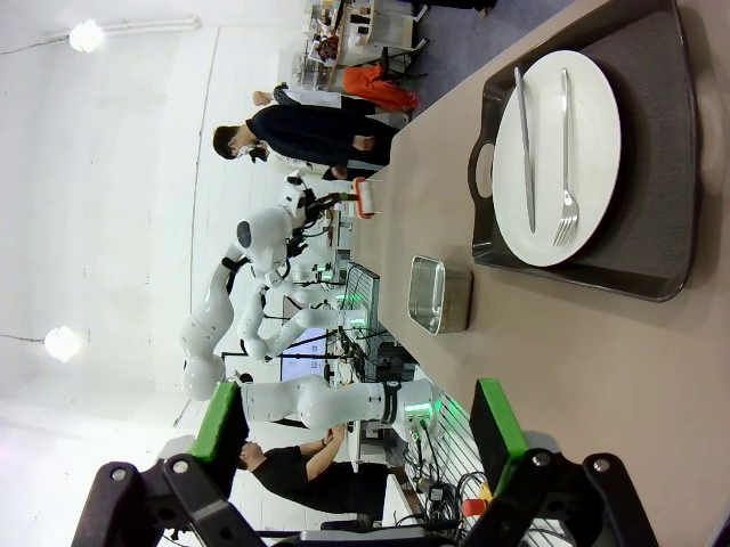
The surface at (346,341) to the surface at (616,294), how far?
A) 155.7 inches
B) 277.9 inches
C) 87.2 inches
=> C)
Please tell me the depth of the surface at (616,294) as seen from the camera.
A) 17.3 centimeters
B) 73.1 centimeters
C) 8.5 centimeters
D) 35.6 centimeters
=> D)
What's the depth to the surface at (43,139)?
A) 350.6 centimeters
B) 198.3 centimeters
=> A)
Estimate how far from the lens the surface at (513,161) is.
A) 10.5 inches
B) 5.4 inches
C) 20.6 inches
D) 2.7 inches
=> C)
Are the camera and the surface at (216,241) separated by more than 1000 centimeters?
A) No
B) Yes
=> A)
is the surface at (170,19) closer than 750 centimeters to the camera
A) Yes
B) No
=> A)
